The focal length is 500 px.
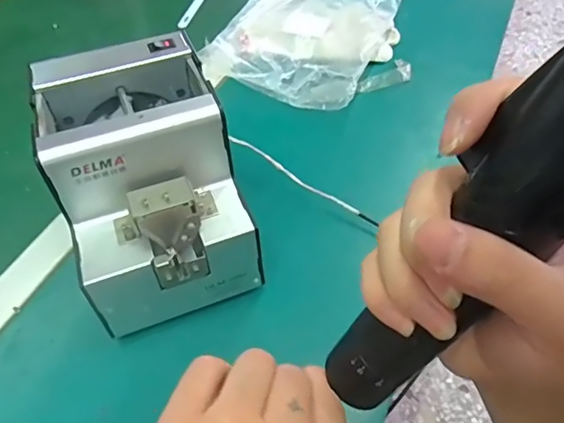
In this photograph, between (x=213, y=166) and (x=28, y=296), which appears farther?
(x=28, y=296)

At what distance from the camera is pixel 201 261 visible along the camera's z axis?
35.9 centimetres

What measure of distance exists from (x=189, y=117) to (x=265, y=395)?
0.20 metres

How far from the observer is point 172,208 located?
34.3cm

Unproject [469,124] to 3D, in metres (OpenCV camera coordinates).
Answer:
(0.061, -0.028, 0.160)

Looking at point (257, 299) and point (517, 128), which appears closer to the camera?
point (517, 128)

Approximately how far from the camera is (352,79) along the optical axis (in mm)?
558

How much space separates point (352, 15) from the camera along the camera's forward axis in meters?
0.65

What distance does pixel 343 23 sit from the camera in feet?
2.11

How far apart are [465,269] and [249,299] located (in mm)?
285

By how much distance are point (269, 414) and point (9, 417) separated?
0.26 metres

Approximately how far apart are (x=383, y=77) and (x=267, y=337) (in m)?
0.34

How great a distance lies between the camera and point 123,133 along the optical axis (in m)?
0.33

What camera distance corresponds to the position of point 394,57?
62.8 centimetres

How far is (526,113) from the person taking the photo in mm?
153

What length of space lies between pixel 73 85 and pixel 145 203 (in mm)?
121

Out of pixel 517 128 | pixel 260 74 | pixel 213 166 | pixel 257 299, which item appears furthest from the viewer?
pixel 260 74

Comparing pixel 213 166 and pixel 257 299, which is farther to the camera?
pixel 257 299

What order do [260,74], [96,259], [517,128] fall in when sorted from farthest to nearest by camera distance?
[260,74]
[96,259]
[517,128]

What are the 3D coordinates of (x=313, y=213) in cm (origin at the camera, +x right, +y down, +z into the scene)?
(2.9, 0.2, 45.1)

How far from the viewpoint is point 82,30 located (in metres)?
0.72

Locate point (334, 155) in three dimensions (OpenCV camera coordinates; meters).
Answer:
(0.068, -0.073, 0.643)

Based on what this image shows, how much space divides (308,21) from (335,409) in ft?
1.82
